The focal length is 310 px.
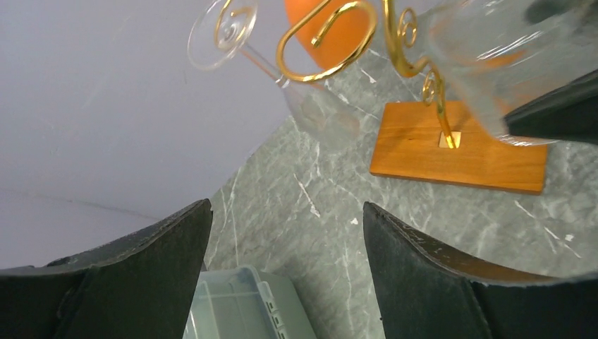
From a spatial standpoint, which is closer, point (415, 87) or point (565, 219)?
point (565, 219)

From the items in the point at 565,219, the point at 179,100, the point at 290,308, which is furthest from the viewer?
the point at 179,100

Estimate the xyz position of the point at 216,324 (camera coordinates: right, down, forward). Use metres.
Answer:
(-0.090, 0.169, 0.335)

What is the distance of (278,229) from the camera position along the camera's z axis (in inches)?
22.27

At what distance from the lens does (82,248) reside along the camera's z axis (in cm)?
50.6

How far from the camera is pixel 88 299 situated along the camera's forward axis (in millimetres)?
62

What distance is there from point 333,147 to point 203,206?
0.429 metres

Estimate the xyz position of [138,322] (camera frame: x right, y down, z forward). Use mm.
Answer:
(-43, 41, 81)

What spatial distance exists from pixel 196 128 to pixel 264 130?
14.0 centimetres

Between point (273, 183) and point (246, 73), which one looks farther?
point (273, 183)

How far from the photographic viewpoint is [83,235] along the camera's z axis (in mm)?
528

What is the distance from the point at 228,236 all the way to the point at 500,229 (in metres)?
0.478

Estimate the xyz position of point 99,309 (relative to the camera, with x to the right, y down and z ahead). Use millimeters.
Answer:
(-43, 30, 66)

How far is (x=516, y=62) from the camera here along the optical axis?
11.8 centimetres

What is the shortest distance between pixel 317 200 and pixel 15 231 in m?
0.467

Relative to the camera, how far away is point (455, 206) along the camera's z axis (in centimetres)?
40.8

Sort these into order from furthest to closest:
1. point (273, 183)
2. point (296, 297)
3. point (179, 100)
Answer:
point (273, 183), point (179, 100), point (296, 297)

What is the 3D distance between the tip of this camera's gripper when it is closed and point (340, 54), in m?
0.241

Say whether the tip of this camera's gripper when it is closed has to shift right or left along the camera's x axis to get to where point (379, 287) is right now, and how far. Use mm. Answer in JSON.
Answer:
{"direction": "right", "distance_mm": 37}

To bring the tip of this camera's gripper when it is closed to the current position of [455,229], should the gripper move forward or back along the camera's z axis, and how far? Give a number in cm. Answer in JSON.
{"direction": "forward", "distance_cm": 25.0}

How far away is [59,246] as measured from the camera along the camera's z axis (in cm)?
48.2

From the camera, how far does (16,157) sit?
1.514 ft

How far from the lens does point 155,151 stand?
56.4 centimetres

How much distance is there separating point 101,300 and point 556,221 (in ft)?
1.440

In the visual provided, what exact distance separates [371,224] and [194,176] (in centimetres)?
57.7

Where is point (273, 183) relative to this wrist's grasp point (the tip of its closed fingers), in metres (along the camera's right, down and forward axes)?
(-0.042, 0.007, 0.456)

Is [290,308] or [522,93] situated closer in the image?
[522,93]
